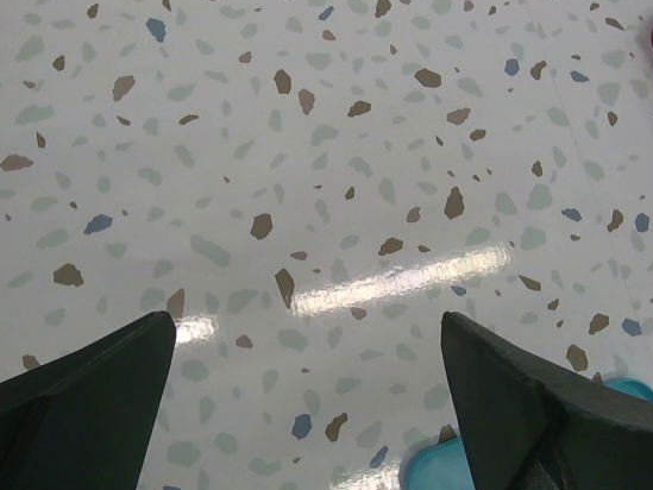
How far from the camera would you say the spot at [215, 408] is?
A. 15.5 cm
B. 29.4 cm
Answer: B
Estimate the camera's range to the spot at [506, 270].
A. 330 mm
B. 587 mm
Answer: A
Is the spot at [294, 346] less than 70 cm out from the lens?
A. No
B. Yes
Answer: B
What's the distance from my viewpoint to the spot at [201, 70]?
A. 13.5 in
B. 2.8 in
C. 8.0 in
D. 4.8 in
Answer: A
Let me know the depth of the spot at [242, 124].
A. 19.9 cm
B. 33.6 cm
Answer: B
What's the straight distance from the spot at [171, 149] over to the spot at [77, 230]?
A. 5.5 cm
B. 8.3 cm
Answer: B
